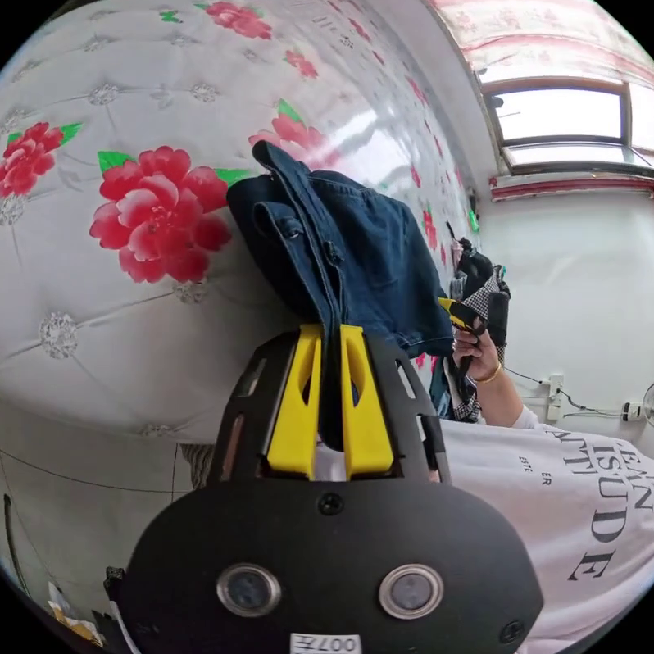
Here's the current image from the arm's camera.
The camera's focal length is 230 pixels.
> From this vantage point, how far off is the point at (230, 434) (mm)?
67
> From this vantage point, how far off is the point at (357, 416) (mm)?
74
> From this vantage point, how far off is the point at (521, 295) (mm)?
1541
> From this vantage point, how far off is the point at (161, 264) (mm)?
170
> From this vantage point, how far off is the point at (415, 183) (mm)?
633
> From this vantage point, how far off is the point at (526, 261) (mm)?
1551
